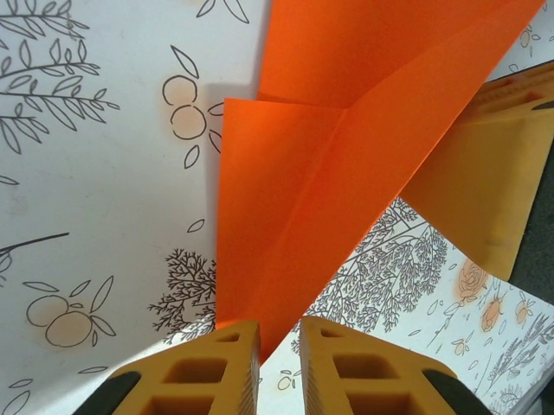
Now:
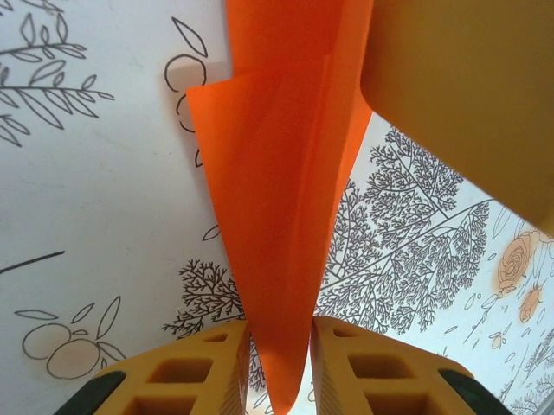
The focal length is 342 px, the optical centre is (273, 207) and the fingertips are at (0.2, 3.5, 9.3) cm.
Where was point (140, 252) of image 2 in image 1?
[133, 238]
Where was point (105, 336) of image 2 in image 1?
[97, 311]
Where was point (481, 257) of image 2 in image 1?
[442, 266]
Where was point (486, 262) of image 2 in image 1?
[447, 271]
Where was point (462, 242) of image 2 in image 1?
[424, 251]
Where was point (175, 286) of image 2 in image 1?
[161, 271]
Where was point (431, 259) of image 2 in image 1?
[394, 265]
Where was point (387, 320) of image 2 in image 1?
[353, 318]
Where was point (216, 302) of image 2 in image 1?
[197, 288]
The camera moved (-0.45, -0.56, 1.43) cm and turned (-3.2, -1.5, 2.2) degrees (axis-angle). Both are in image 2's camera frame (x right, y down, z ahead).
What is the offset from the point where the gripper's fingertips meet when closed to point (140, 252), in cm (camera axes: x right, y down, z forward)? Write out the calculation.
Same point in image 1: (133, 238)
Lens distortion: small
Corrected for the turn = (133, 238) rotated by (3.2, 1.5, -2.2) degrees = (145, 224)
Parallax in y = 224 - 252 = -28 px
Pixels from centre = 224 - 207 = 17 px
Depth = (focal length * move down - pixels from centre * move ahead) / parallax = (342 * (-0.56) - 17 * 1.43) / (-28) = (-191.52 - 24.31) / (-28) = -215.83 / (-28) = 7.7 cm
Right of the camera = (x - centre x) * depth / focal length = (140 - 273) * 7.7 / 342 = -3.0 cm
Down from the camera = (y - centre y) * depth / focal length = (252 - 207) * 7.7 / 342 = 1.0 cm
From the fingertips = (right, down, depth) - fingertips = (-3.0, 1.0, 7.7) - (0.2, 3.5, 9.3) = (-3.2, -2.5, -1.6) cm
Between the fingers? no
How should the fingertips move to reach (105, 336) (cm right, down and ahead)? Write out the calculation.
Same point in image 1: (97, 311)
Lens distortion: small
Corrected for the turn = (97, 311) rotated by (3.2, 1.5, -2.2) degrees = (114, 296)
Parallax in y = 296 - 336 = -40 px
Pixels from centre = 296 - 207 = 89 px
Depth = (focal length * move down - pixels from centre * move ahead) / parallax = (342 * (-0.56) - 89 * 1.43) / (-40) = (-191.52 - 127.27) / (-40) = -318.79 / (-40) = 8.0 cm
Right of the camera = (x - centre x) * depth / focal length = (105 - 273) * 8.0 / 342 = -3.9 cm
Down from the camera = (y - centre y) * depth / focal length = (336 - 207) * 8.0 / 342 = 3.0 cm
From the fingertips = (right, down, depth) - fingertips = (-3.9, 3.0, 8.0) - (0.2, 3.5, 9.3) = (-4.1, -0.5, -1.3) cm
Between the fingers? maybe
